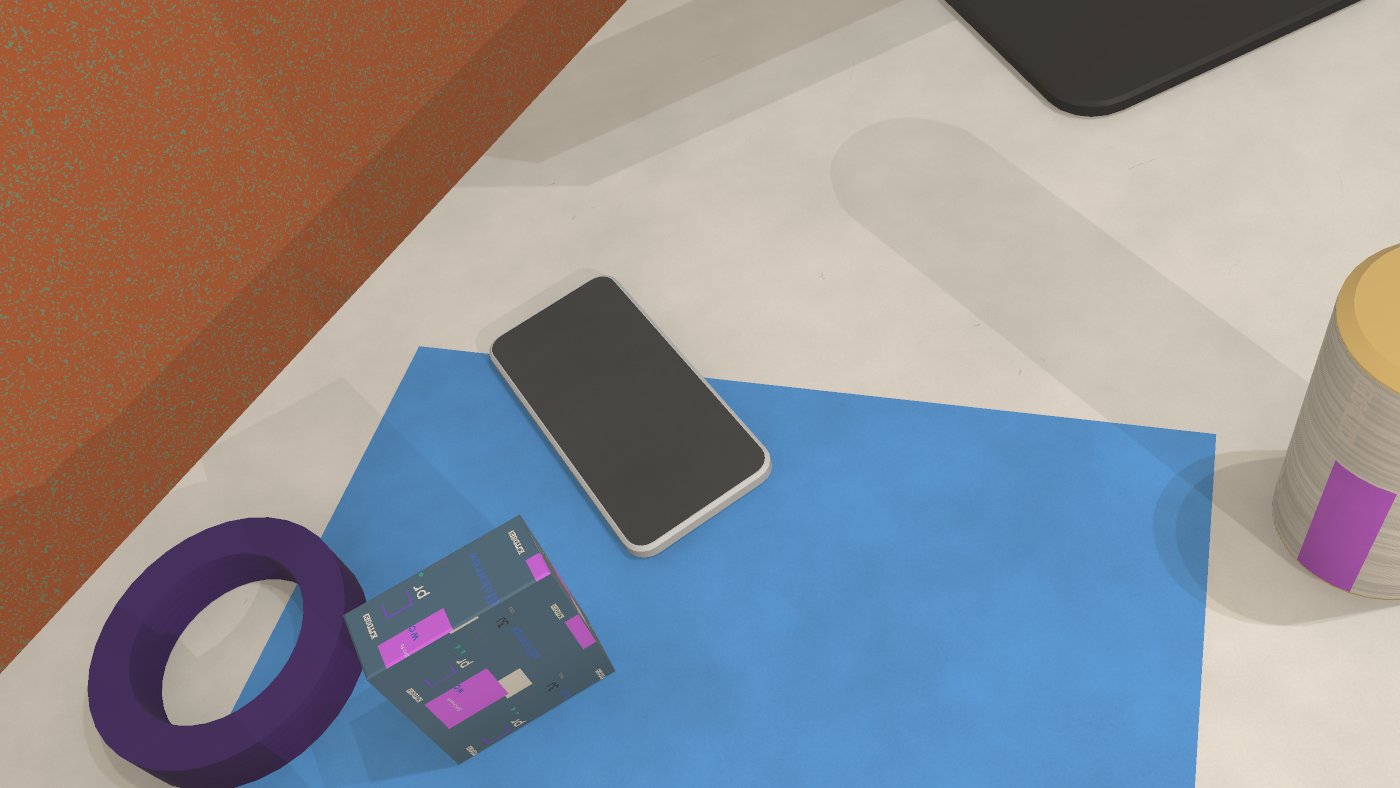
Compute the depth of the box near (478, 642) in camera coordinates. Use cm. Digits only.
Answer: 40.7
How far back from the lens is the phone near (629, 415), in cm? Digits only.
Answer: 52.8
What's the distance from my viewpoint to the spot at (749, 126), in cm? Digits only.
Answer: 63.9
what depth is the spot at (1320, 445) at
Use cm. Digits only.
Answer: 38.2
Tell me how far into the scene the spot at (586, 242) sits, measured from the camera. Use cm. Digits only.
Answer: 61.2
